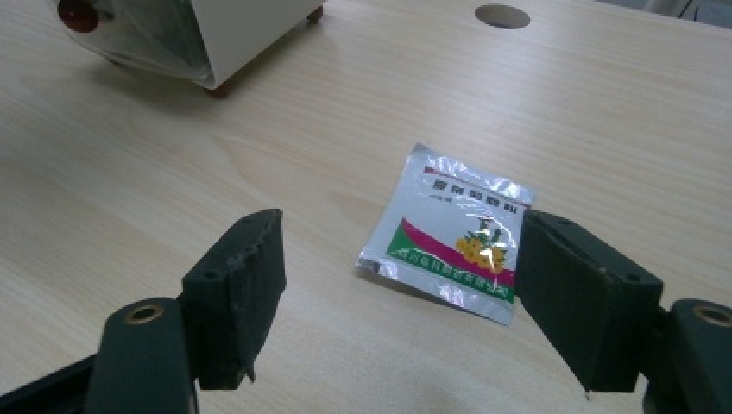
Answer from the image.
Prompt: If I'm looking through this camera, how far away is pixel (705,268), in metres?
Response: I'd say 0.18 meters.

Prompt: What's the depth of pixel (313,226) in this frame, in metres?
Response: It's 0.19 meters away.

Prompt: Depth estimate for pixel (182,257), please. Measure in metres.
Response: I'd estimate 0.17 meters.

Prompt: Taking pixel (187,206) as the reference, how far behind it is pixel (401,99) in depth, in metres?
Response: Roughly 0.06 meters farther from the camera.

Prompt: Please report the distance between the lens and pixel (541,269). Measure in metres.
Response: Roughly 0.09 meters.

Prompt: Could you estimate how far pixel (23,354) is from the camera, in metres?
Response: 0.14 meters or so.

